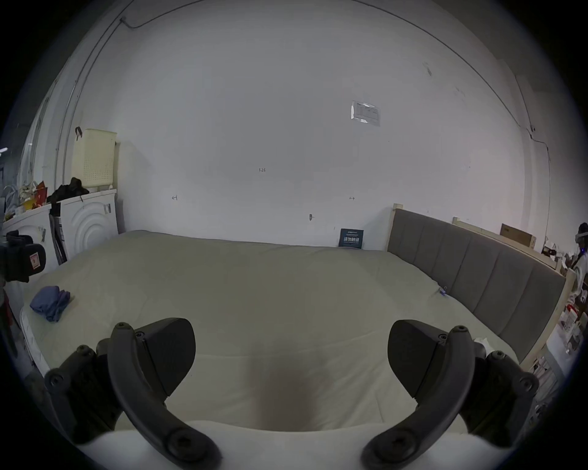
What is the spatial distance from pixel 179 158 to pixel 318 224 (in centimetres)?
109.1

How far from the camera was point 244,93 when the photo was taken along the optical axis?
0.881m

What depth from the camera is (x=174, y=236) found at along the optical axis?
1039 mm

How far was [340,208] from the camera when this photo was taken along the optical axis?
1.141m

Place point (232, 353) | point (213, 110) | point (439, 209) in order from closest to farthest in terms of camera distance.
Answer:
point (232, 353)
point (213, 110)
point (439, 209)

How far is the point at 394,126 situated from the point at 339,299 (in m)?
1.263

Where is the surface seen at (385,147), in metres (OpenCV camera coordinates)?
(0.654, -0.628, 1.038)

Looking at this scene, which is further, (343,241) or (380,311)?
(343,241)

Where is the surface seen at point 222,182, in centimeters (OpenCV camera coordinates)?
(-46.9, -34.5, 104.7)

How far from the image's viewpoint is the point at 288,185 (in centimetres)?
108.1

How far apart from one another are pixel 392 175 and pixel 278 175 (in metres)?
0.818

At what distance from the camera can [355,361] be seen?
323 millimetres

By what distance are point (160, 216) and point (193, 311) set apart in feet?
3.402

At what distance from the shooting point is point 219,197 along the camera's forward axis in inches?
42.15

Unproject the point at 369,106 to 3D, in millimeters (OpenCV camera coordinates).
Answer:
(538, -919, 947)

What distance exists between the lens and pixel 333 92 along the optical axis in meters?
0.910

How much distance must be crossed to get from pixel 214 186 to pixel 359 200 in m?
0.981

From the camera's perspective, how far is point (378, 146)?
103.5 cm

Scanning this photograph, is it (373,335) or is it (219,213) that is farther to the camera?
(219,213)

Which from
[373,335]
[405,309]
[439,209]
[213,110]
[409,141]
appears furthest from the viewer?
[439,209]

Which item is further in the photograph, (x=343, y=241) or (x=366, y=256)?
(x=343, y=241)

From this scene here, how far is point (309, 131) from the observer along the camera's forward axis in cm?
99.1

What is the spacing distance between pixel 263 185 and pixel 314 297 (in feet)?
2.539
